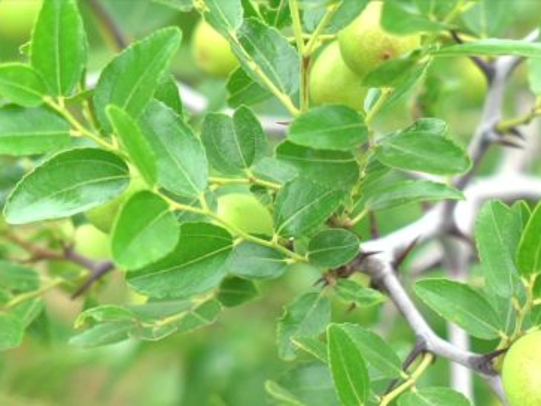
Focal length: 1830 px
The true length of the dark green leaf at <67, 185>, not its pixel size, is 3.2 cm.
The span of the dark green leaf at <67, 185> from edge to edge is 1.5 cm.
As the crow flies, the green leaf at <502, 48> to the dark green leaf at <67, 185> is 11.1 cm.
